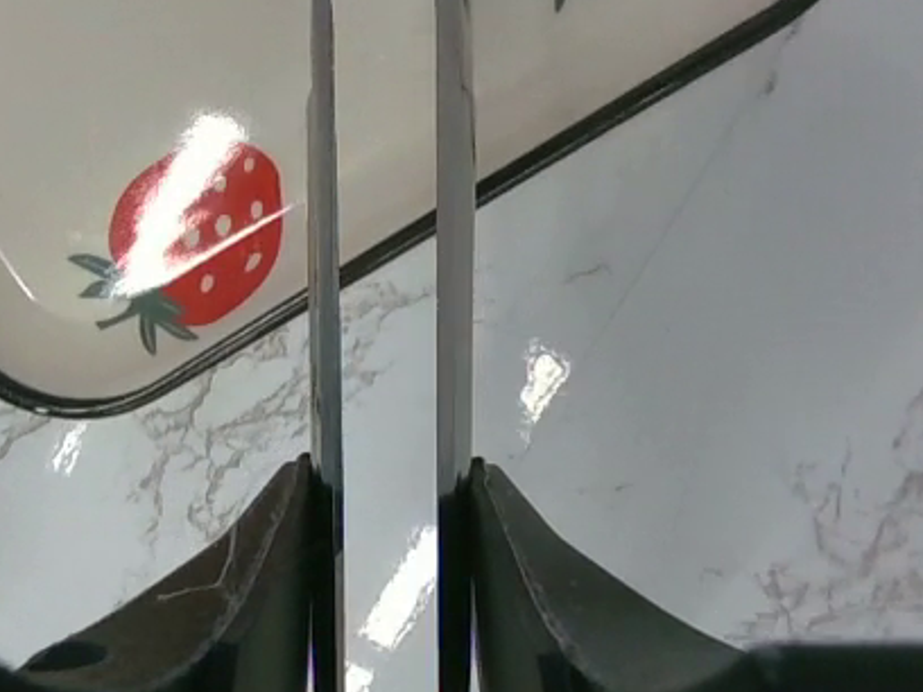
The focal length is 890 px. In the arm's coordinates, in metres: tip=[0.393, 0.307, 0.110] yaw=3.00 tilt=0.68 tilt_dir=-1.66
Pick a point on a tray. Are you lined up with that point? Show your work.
Tray: at (23, 30)
Going straight down, the gripper lands at: (409, 369)
Offset right in the picture ≈ -0.100 m
Offset up in the picture ≈ 0.090 m
Picture right, in the arm's axes = (cos(yaw), sin(yaw)) = (cos(3.00), sin(3.00)) = (-0.990, 0.141)
Picture up, in the arm's axes = (-sin(yaw), cos(yaw)) = (-0.141, -0.990)
Move = offset right · picture right + offset up · picture up = -0.100 · (-0.990, 0.141) + 0.090 · (-0.141, -0.990) = (0.086, -0.103) m
New position = tip + move = (0.393, 0.307) + (0.086, -0.103) = (0.479, 0.204) m
Length of the move = √(0.086² + (-0.103)²) = 0.134 m
Lined up (within 0.02 m)? 0.134 ≥ 0.02, so no
